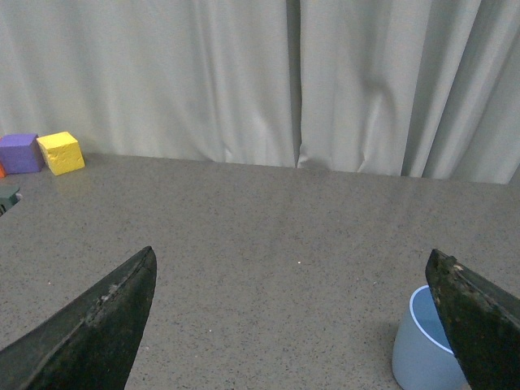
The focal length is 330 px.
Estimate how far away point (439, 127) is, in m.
0.675
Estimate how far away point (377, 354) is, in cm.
35.2
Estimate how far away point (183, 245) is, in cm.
48.5
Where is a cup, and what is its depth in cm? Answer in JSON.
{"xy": [422, 345], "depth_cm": 27.9}
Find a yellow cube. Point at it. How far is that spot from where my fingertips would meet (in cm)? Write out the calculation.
Where the fingertips would meet: at (292, 258), depth ≈ 10.2 cm
Yellow cube: at (61, 153), depth ≈ 62.8 cm
Forward = object depth - fingertip depth = 62.8 - 10.2 = 52.6 cm
Right of the fingertips ≈ -39.7 cm
Down from the fingertips ≈ -10.8 cm
Total distance = √(forward² + right² + down²) = √(52.6² + (-39.7)² + (-10.8)²) = 66.8 cm
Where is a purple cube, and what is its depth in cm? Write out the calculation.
Pixel: (20, 153)
Opposite edges: (20, 133), (23, 173)
Size in the image = √((23 - 20)² + (173 - 133)²) = 40 px
Actual size ≈ 8.1 cm
Depth = focal length · actual size / size in the image = 330 · 8.1 / 40 = 66.8 cm
